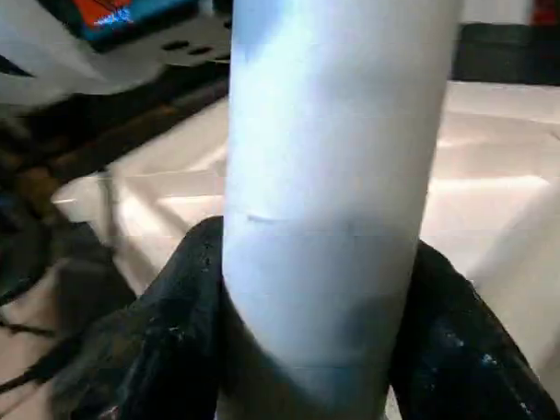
Measured point to point, the surface at column 298, row 161 and the leg at column 330, row 169 are 5 mm apart.
Seen from the camera, the surface at column 351, row 150 lies at a depth of 61 mm.
The distance from the camera to the leg at column 330, row 169 is 62 mm.
The z-distance from the camera to the surface at column 279, row 91 is 61 mm.
